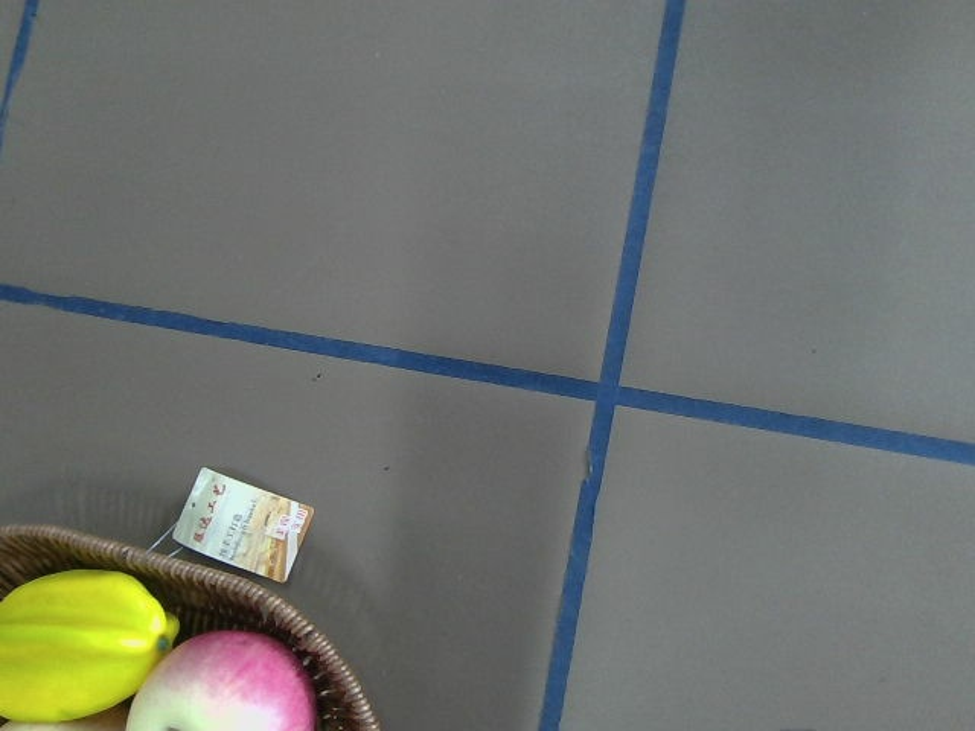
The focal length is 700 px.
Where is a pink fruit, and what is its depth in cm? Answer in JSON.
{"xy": [229, 678], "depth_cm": 31.3}
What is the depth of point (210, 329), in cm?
40.7
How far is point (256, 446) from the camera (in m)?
0.396
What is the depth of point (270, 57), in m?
0.416
